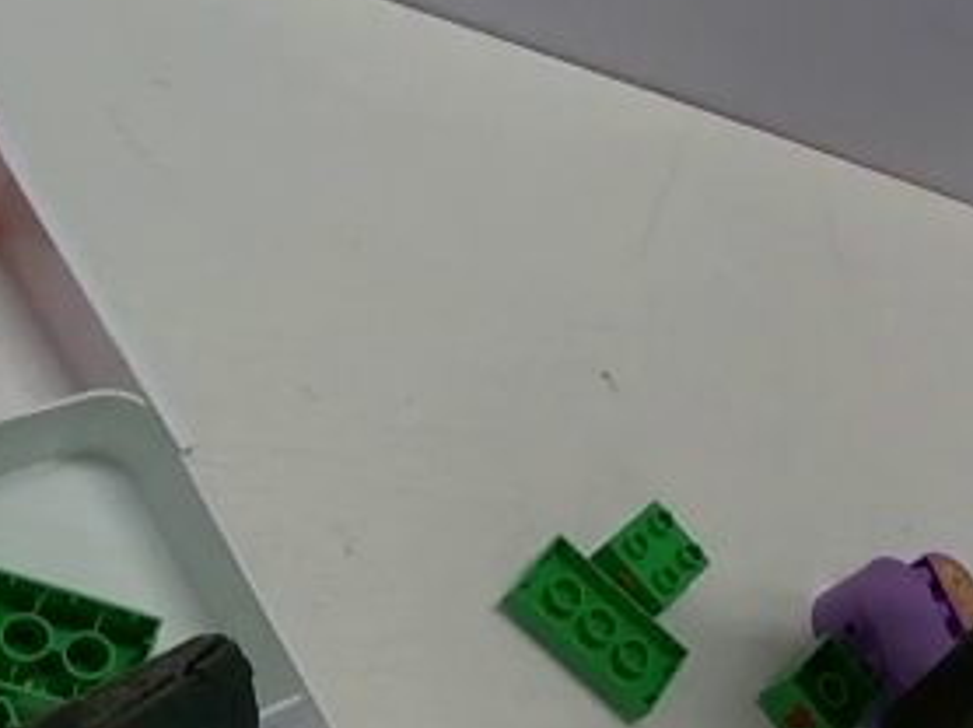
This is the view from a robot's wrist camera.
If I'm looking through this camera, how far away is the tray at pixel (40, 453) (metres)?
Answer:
About 0.397 m
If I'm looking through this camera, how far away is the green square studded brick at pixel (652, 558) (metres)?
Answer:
About 0.496 m
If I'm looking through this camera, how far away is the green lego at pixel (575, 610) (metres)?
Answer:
About 0.477 m
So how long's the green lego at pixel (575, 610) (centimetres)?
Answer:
About 6.3 cm
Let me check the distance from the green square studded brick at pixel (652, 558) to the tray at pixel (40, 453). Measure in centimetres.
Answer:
About 20.4 cm
